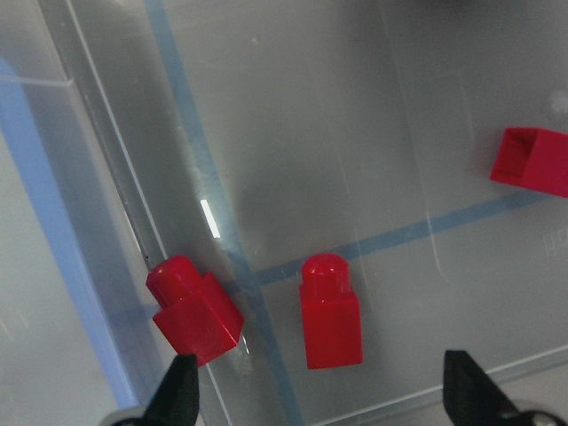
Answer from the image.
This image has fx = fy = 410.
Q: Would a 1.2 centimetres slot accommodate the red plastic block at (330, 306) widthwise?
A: No.
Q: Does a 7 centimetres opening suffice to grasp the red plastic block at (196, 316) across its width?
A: Yes.
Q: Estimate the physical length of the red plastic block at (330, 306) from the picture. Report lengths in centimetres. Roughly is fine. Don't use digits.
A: Six centimetres.
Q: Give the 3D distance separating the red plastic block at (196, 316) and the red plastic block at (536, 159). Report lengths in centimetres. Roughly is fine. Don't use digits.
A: Nineteen centimetres.
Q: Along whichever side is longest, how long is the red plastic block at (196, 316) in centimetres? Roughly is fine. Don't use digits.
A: Six centimetres.
